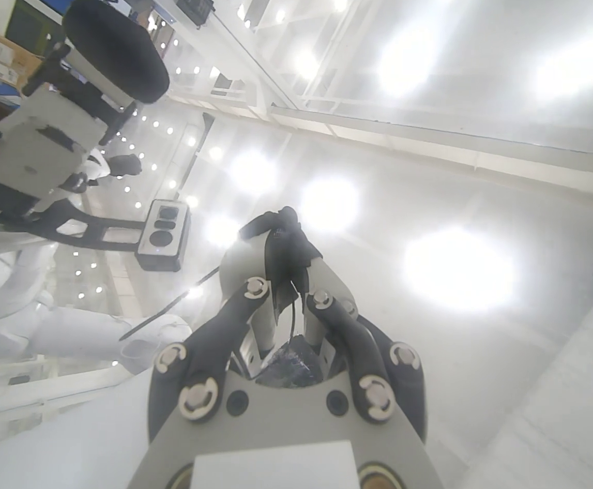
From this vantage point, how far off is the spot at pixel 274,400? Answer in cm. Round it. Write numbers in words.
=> Seven centimetres.
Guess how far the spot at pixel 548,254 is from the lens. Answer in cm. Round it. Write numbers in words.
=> One hundred eighty-three centimetres.
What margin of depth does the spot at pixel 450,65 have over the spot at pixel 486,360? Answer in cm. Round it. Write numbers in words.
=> Sixty-five centimetres.
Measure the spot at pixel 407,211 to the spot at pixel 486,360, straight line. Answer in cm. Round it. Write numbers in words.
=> One hundred forty-five centimetres.
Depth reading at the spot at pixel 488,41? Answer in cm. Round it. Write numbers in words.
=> Two hundred thirty-six centimetres.
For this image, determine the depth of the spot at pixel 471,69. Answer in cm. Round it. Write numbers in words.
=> Two hundred forty-one centimetres.
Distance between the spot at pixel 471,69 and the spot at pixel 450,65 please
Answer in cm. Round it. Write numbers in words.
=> Twenty-three centimetres.
